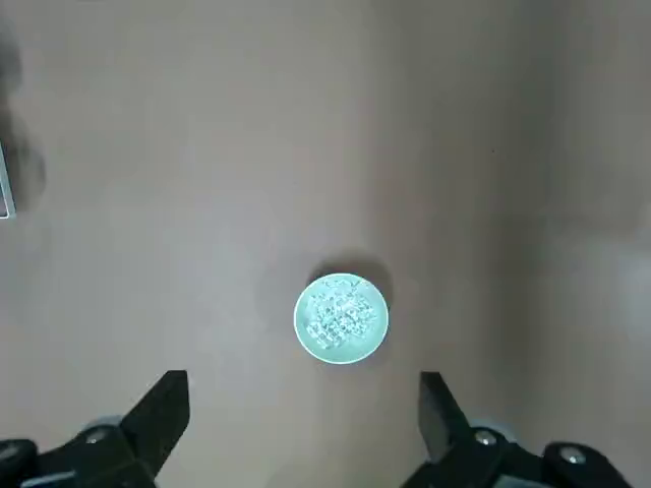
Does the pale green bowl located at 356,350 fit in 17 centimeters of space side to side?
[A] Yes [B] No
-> A
